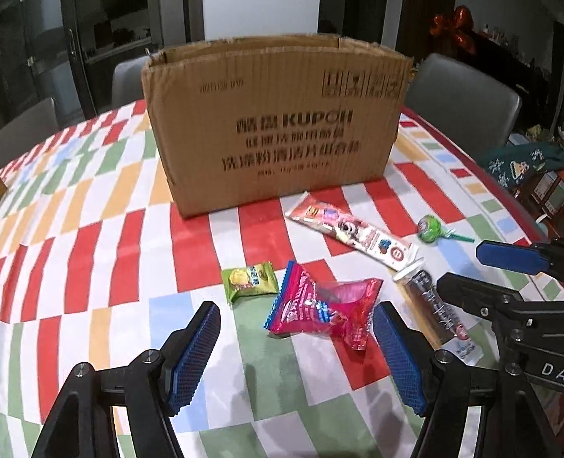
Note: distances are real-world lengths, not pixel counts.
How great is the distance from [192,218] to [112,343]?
0.145 m

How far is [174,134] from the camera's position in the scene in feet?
0.593

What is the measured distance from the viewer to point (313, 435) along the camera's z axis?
0.417ft

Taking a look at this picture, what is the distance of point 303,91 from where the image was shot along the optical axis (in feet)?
0.606

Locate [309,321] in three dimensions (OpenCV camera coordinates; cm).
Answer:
(1.8, 6.2, 16.6)

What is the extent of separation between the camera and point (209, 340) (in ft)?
0.330

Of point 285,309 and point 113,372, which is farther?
point 285,309

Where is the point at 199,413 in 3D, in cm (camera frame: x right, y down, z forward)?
(-5.8, 12.3, 13.6)

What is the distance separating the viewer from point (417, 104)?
0.703m

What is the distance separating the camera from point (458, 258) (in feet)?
0.715

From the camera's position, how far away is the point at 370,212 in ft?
0.853

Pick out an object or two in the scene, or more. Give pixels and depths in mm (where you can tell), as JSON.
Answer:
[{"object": "pink wrapped pack", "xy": [324, 305], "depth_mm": 162}, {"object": "small green pack", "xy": [249, 281], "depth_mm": 190}, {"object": "green lollipop", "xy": [430, 229], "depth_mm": 219}, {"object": "long red-and-white bar", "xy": [352, 235], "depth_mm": 226}, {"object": "clear wrapper", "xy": [435, 309]}, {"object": "open cardboard box", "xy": [274, 120], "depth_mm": 199}]

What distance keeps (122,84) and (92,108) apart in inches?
35.88

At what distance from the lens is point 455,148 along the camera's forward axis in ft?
1.208

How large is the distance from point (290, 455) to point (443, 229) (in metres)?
0.256

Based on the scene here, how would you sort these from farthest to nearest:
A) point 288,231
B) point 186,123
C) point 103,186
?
point 103,186
point 288,231
point 186,123

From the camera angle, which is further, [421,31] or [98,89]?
[98,89]

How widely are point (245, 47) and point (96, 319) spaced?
33.0 centimetres
